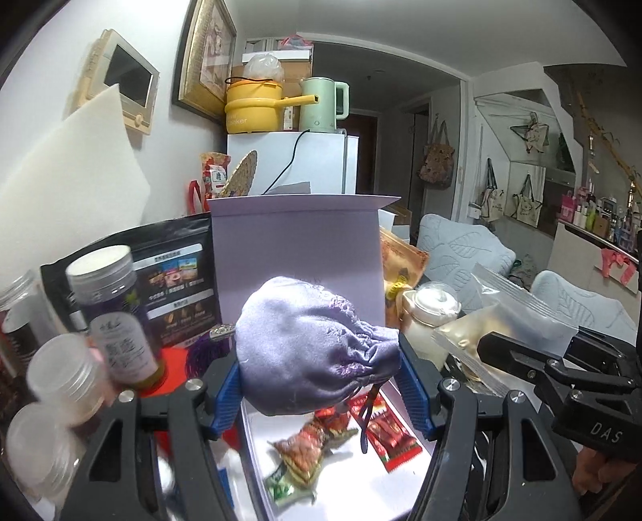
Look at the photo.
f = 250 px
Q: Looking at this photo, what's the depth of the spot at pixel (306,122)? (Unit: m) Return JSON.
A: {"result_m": 0.844}
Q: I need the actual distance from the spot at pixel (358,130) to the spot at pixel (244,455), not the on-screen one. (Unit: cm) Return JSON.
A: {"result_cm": 401.6}
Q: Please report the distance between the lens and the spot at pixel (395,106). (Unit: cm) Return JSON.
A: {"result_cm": 273.5}
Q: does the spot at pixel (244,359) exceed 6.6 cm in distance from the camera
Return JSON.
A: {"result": true}
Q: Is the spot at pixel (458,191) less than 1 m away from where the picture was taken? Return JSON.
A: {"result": false}
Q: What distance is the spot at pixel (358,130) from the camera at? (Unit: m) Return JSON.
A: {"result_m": 3.360}
